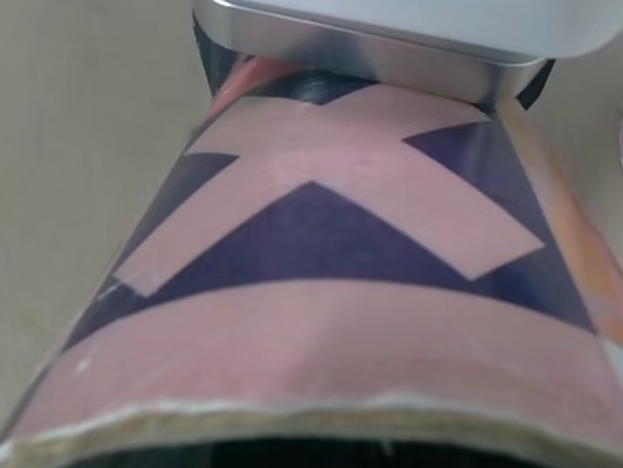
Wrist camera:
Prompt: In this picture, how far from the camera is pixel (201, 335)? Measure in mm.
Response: 54 mm.

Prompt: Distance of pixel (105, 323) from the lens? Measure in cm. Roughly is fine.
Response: 6 cm.

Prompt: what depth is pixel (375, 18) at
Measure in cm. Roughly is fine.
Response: 6 cm.

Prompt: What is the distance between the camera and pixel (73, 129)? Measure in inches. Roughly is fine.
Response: 7 in.

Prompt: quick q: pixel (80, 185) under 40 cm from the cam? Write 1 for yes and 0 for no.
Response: 1

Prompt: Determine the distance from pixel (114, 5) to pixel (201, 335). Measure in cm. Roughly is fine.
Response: 15 cm.

